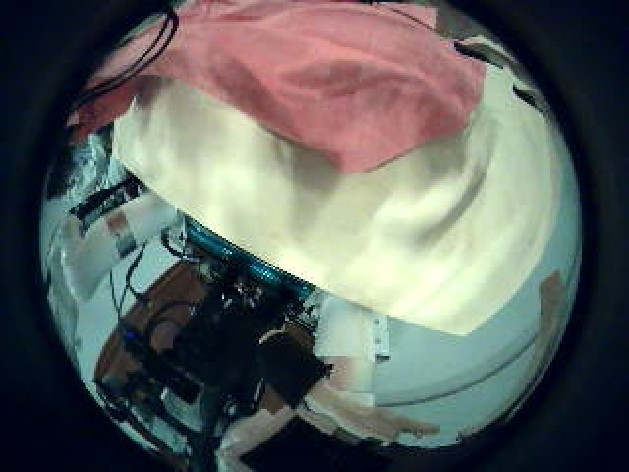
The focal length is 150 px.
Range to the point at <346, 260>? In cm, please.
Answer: That's 16.3 cm.
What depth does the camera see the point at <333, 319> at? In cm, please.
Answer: Roughly 19.8 cm from the viewpoint.
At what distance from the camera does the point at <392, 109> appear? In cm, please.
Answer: Around 7.9 cm.
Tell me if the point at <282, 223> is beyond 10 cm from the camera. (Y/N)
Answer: Y
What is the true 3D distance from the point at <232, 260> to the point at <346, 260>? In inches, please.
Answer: The distance is about 9.5 in.
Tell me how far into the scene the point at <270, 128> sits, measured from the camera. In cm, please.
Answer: The camera is 11.3 cm from the point at <270, 128>.
